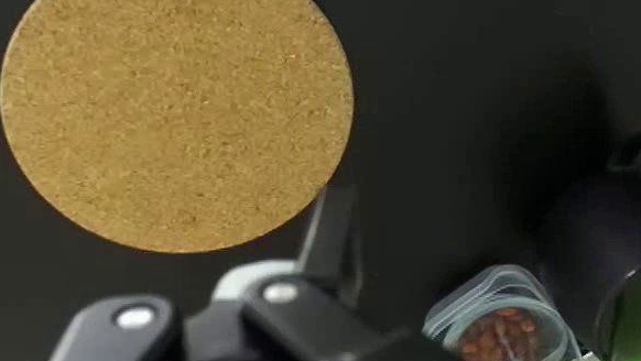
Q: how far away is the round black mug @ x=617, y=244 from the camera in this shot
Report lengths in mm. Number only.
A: 434
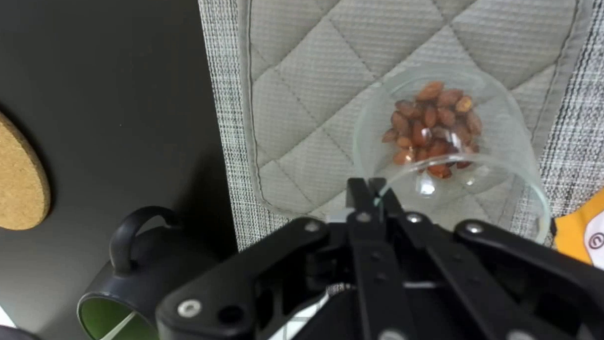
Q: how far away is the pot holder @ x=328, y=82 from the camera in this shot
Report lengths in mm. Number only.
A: 257
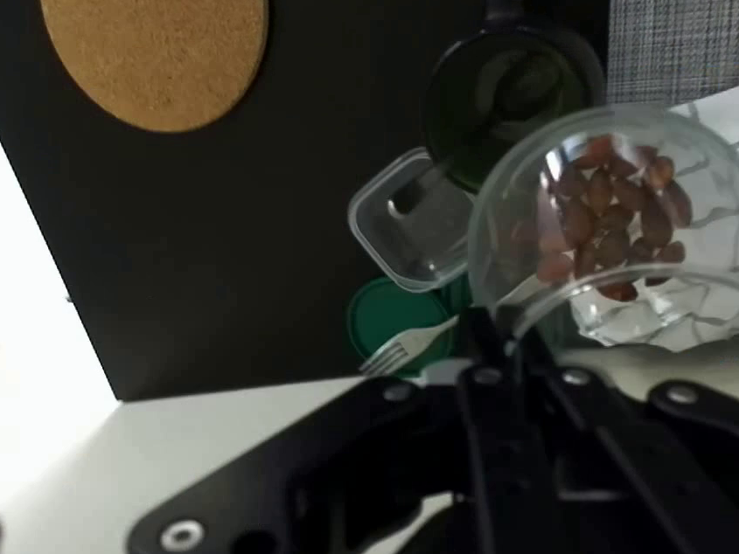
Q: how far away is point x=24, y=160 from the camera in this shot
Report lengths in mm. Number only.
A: 565
